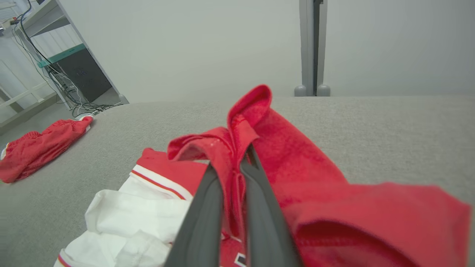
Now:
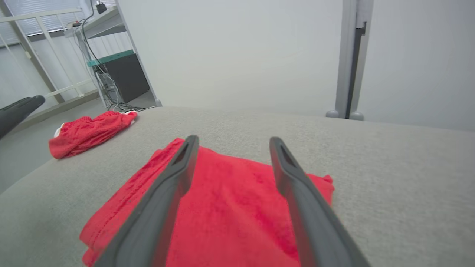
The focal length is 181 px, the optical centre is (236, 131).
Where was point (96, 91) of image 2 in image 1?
[55, 94]
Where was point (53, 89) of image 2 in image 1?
[7, 97]
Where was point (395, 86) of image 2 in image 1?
[357, 55]
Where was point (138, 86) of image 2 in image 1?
[100, 82]
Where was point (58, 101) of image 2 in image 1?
[16, 111]
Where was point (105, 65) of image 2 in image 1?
[59, 63]
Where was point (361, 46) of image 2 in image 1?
[320, 15]
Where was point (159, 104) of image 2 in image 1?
[125, 100]
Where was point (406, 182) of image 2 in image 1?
[363, 162]
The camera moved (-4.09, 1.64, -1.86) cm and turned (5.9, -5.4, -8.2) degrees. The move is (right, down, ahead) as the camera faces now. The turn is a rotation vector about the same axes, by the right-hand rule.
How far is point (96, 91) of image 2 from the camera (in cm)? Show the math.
Same point in image 1: (55, 94)
Lens distortion: too large to triangulate
Estimated depth ≈ 260.9 cm
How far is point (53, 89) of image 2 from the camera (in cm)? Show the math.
Same point in image 1: (7, 97)
Lens distortion: too large to triangulate
Estimated depth ≈ 231.0 cm
